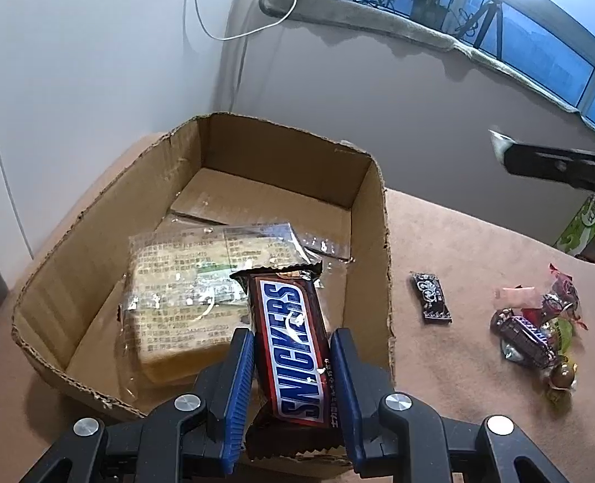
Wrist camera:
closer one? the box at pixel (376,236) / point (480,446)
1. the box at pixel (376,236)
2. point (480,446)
2
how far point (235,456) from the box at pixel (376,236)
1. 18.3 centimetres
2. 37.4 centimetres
1
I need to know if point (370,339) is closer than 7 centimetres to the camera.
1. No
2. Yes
1
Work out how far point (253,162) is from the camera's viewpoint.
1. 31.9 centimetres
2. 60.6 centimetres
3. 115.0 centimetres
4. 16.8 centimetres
1
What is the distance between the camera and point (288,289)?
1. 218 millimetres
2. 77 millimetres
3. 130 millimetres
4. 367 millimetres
3
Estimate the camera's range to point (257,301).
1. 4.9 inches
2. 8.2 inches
1
